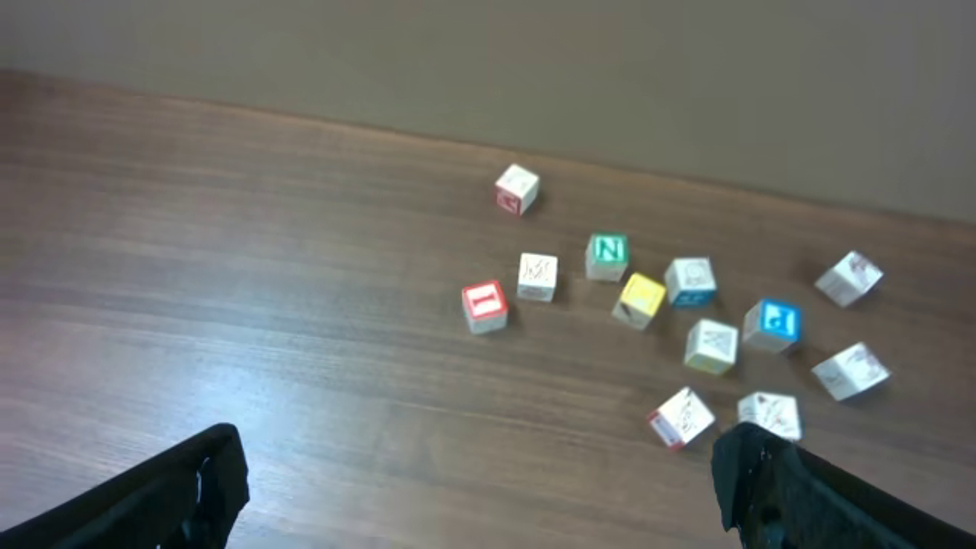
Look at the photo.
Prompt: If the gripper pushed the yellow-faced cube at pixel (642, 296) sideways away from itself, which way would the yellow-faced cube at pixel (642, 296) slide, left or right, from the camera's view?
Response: right

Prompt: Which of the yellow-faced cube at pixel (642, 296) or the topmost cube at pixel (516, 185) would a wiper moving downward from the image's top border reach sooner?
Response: the topmost cube

